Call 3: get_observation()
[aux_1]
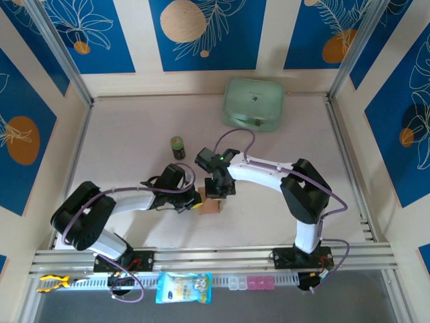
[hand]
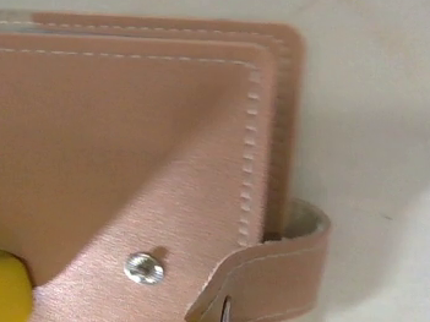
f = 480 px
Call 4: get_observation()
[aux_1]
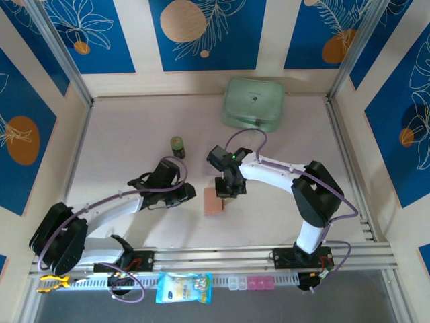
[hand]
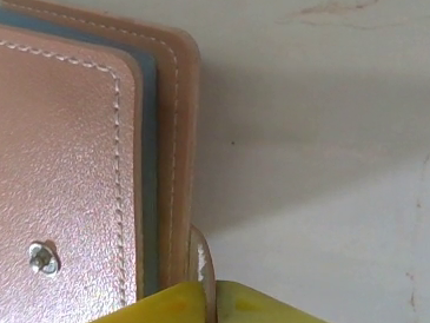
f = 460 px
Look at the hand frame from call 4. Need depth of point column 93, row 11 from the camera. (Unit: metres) 0.106 meters
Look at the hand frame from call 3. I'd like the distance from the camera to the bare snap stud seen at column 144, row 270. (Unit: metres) 0.109 meters
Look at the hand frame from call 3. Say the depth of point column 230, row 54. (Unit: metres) 0.085 meters
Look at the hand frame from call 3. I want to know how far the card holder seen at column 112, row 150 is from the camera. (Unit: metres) 0.098 meters
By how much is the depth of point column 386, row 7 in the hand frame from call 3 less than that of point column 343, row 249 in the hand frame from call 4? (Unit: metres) 0.038 meters
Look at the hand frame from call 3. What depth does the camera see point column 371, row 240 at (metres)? 0.117 meters
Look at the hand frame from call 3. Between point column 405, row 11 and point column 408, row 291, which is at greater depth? point column 408, row 291
